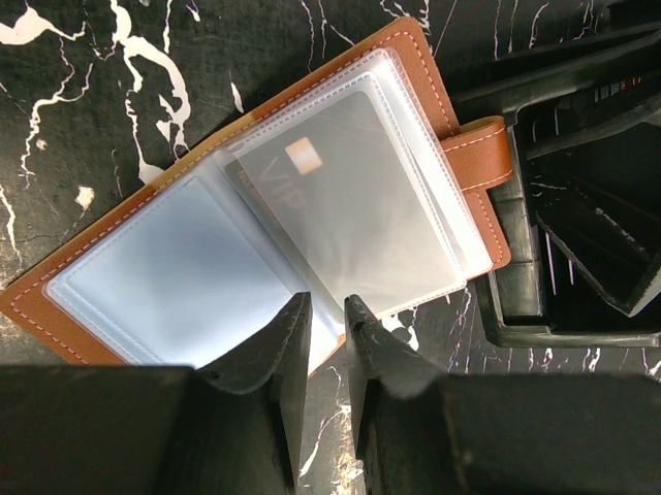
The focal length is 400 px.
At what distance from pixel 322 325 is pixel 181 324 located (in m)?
0.054

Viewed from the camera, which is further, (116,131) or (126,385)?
(116,131)

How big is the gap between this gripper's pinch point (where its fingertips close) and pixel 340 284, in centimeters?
0.9

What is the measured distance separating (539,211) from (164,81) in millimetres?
145

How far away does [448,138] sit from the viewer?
133 millimetres

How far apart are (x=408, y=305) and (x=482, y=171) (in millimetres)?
57

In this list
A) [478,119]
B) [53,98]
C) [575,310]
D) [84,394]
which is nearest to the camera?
[84,394]

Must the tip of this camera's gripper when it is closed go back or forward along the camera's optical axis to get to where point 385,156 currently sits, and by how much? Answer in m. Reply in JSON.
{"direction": "back", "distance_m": 0.022}

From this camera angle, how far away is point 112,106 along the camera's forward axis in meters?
0.124

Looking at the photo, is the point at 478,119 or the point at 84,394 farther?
the point at 478,119

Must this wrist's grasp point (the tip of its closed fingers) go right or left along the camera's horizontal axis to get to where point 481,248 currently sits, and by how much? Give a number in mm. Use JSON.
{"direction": "right", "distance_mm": 58}

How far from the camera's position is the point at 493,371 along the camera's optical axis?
247 mm

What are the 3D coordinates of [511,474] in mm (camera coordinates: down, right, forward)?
(16, 13, 29)

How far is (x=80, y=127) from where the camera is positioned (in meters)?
0.121

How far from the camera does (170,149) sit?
0.441ft

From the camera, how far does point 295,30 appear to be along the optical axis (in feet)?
0.470

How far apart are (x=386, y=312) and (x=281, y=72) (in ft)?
0.324

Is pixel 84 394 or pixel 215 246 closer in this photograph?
pixel 84 394

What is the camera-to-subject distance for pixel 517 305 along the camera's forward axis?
18.4cm

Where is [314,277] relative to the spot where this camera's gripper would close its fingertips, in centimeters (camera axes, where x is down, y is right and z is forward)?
(-0.9, -0.5, 0.4)

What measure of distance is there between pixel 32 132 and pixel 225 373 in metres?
0.099

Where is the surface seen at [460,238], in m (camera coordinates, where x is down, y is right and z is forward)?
(-0.005, 0.047, 0.147)

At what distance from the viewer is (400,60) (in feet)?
0.390

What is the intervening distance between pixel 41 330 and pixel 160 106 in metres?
0.079

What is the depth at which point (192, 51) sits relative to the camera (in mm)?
130

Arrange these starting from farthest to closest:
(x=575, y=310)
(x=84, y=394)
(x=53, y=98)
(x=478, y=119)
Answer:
(x=575, y=310) → (x=478, y=119) → (x=53, y=98) → (x=84, y=394)

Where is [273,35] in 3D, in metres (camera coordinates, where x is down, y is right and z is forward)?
(-0.076, -0.021, 0.140)
